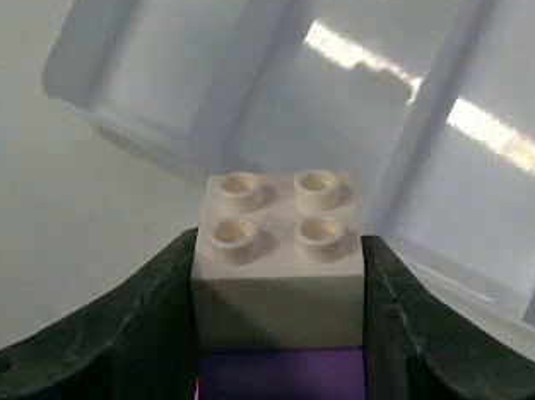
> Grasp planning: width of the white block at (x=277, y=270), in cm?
3.1
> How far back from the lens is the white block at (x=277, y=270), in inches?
4.8
